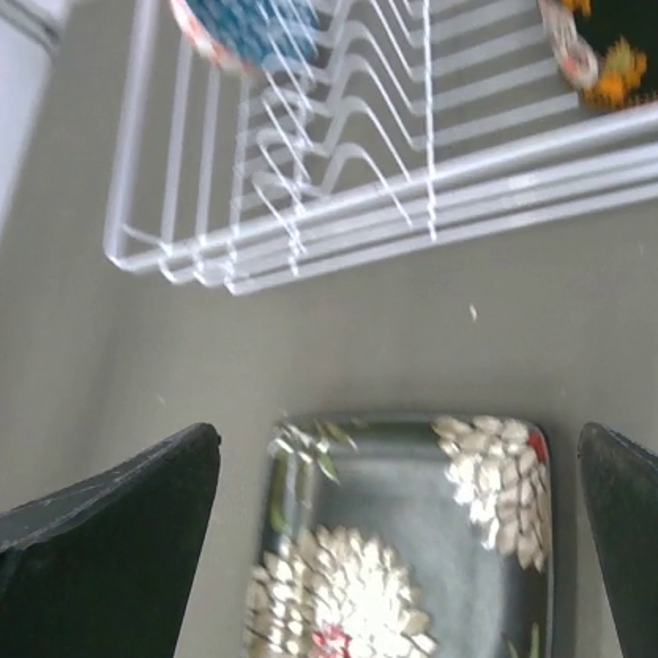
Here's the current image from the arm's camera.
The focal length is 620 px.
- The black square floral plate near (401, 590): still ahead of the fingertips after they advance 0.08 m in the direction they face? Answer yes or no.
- no
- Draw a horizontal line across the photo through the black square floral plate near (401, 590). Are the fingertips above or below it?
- above
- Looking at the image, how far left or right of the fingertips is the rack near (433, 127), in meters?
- 0.02 m right
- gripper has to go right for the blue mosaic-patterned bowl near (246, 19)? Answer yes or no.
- no
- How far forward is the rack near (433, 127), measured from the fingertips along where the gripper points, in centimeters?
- around 33 cm
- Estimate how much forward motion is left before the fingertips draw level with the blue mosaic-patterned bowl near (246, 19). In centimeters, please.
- around 39 cm
